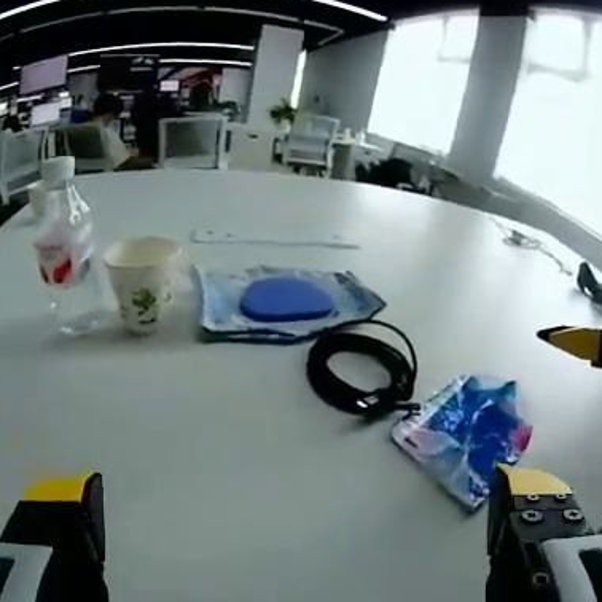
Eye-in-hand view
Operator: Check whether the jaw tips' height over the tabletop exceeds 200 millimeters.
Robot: No.
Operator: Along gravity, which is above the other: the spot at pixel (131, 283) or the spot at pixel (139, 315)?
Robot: The spot at pixel (131, 283).
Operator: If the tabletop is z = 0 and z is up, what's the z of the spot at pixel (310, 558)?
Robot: 0 millimeters.
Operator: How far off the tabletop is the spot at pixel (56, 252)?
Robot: 99 millimeters.
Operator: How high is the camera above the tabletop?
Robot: 219 millimeters.
